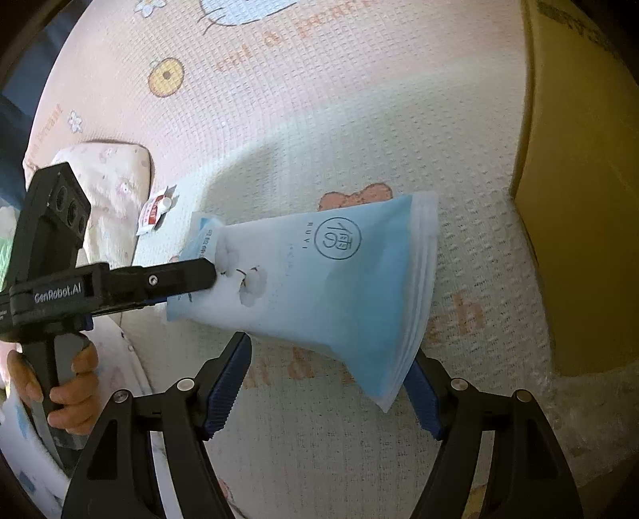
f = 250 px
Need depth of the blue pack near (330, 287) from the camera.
around 10.4 centimetres
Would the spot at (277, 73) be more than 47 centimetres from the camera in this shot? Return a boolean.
false
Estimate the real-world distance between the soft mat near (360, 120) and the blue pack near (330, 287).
around 16.7 centimetres
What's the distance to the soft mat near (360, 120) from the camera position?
around 18.8 centimetres
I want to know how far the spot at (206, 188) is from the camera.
around 25.9 centimetres
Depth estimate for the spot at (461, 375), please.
around 10.2 centimetres
